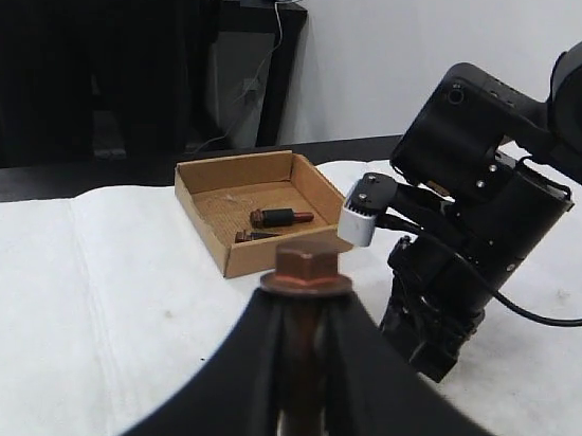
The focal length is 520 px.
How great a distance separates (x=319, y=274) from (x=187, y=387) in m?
0.04

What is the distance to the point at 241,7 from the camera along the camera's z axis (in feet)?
4.48

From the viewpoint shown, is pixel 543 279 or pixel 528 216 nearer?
pixel 528 216

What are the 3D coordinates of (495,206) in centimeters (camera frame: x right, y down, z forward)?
(12.6, -0.7, 32.2)

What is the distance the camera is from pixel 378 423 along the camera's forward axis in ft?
0.23

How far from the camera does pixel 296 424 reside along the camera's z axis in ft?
0.36

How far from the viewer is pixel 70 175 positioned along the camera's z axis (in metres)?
0.59

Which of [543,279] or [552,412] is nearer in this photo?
[552,412]

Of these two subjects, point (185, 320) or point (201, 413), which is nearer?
point (201, 413)

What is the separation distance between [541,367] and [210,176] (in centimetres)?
38.4

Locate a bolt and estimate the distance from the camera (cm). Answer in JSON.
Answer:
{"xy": [299, 268], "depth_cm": 10.8}

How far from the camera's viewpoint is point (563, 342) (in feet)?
1.68

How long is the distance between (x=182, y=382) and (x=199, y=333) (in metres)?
0.05

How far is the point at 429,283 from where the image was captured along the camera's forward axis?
1.150ft

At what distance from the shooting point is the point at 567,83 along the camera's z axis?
0.29 metres

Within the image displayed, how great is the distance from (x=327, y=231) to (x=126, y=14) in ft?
1.74

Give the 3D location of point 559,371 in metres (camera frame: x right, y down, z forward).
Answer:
(0.238, 0.136, 0.478)

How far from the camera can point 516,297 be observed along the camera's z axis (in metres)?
0.55
